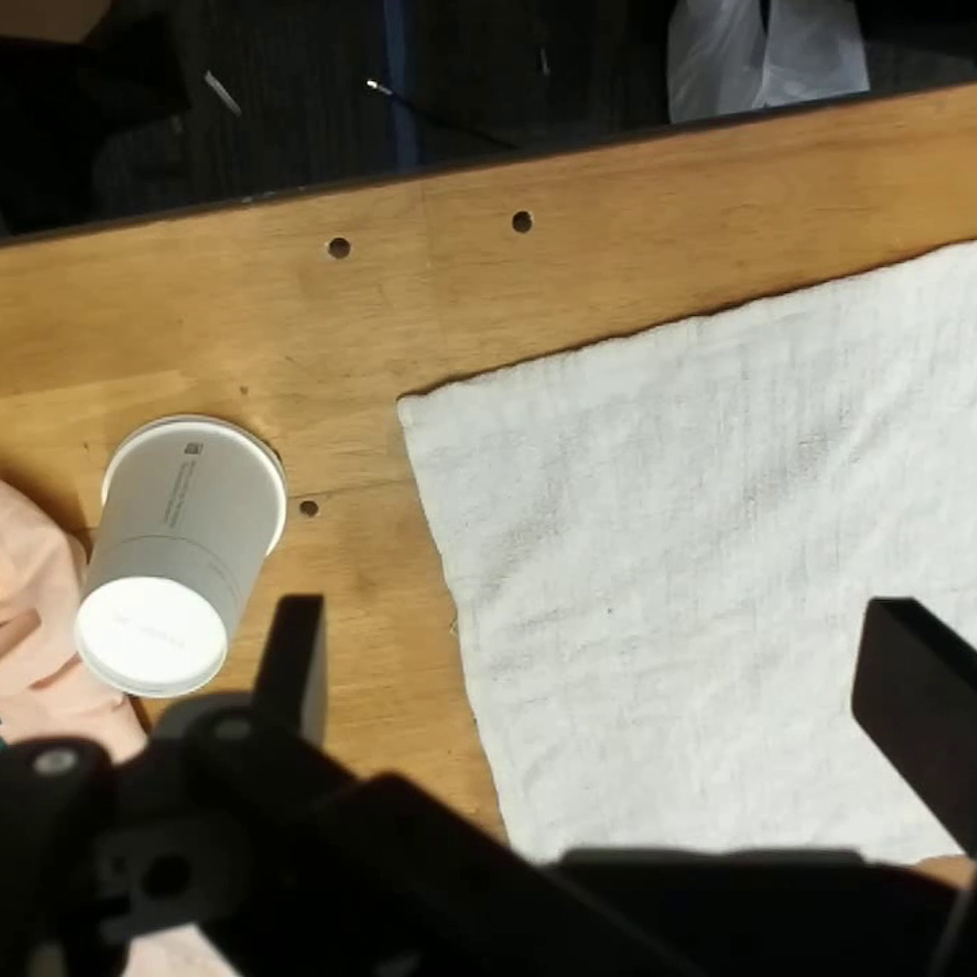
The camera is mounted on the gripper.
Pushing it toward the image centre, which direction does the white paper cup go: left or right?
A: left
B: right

B

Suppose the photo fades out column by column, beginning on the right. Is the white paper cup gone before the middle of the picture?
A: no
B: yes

A

